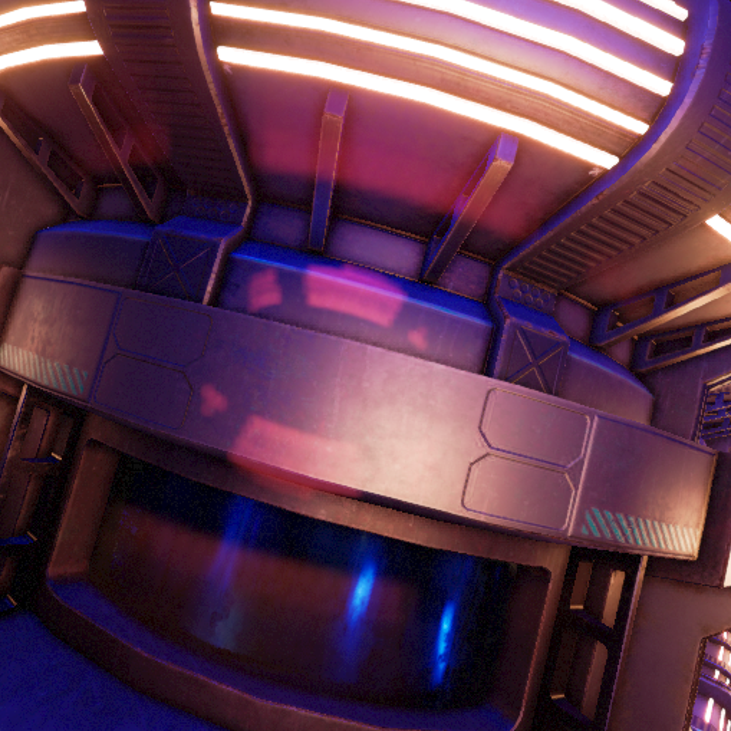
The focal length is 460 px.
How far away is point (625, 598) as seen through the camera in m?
2.83

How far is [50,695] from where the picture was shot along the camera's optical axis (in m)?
2.41

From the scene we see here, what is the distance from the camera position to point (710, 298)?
2.75 meters

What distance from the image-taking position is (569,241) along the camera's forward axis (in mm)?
2450

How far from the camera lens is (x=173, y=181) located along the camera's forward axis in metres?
2.76

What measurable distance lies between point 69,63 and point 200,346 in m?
1.58

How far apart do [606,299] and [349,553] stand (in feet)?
7.51

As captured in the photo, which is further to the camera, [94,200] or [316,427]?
[94,200]

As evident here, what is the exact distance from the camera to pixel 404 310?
250 centimetres

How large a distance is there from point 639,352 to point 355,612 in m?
2.78

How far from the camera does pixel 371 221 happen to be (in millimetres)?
2648

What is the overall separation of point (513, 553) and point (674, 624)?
53.4 inches

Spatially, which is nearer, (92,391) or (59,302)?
(92,391)

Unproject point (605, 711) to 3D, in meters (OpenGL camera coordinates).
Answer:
(1.36, -1.99, -2.76)

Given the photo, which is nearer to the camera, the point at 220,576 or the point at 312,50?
the point at 312,50

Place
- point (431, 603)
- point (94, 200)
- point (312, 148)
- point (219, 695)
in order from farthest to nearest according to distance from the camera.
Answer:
point (94, 200)
point (431, 603)
point (219, 695)
point (312, 148)

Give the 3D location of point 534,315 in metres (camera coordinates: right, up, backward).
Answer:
(0.96, 0.29, -2.74)

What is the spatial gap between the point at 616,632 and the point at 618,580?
1.62 ft

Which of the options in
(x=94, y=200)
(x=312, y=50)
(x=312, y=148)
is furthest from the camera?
(x=94, y=200)

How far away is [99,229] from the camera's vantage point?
2792mm

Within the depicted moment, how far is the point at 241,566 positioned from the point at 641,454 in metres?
2.32

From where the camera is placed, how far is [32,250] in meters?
3.17

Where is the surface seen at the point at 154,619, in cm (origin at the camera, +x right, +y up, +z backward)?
(-135, -161, -282)
